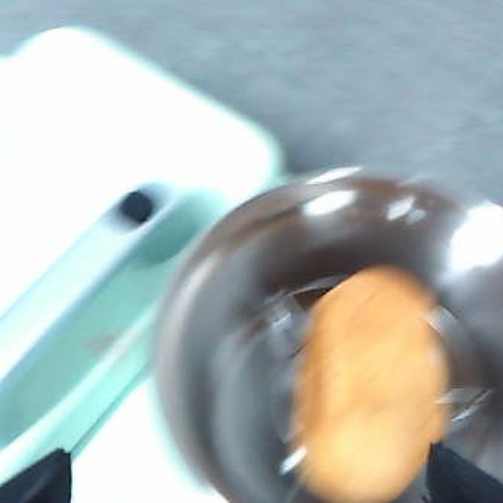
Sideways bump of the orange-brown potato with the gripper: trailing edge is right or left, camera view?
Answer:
left
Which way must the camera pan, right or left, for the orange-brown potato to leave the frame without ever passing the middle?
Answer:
left
